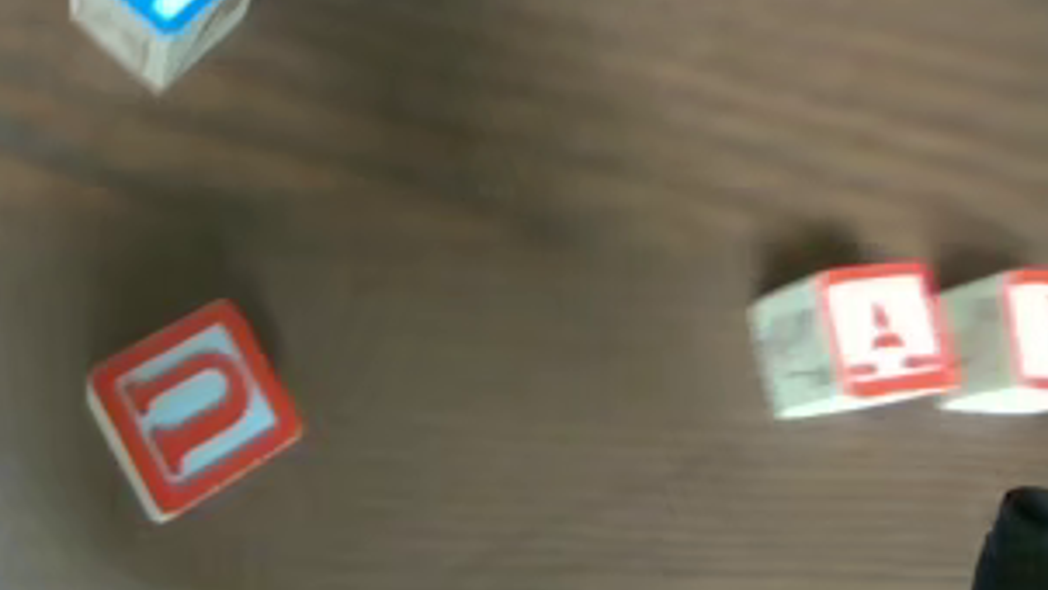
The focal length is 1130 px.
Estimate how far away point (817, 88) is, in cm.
31.4
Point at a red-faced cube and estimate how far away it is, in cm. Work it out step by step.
Pixel: (1032, 317)
Edges: (1033, 268), (1038, 411)
Apparent size = √((1038 − 1033)² + (411 − 268)²) = 143 px
True size ≈ 3.4 cm
Distance from the camera = focal length × true size / apparent size = 1130 × 3.4 / 143 = 26.9 cm
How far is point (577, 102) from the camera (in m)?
0.290
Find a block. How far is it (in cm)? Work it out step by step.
Pixel: (189, 404)
Edges: (115, 452), (269, 364)
Apparent size = √((269 − 115)² + (452 − 364)²) = 177 px
True size ≈ 3.1 cm
Distance from the camera = focal length × true size / apparent size = 1130 × 3.1 / 177 = 19.8 cm
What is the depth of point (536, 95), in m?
0.287
